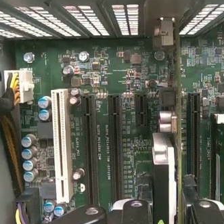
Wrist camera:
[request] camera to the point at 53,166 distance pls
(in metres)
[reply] approx. 0.223 metres
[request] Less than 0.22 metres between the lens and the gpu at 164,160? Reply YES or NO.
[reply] YES
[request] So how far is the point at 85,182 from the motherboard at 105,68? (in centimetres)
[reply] approx. 9.2 centimetres
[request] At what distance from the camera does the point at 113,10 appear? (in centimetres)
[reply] approx. 12.0 centimetres
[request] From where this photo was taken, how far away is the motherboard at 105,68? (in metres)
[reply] approx. 0.209 metres
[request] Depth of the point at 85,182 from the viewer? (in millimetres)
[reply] approx. 222 millimetres
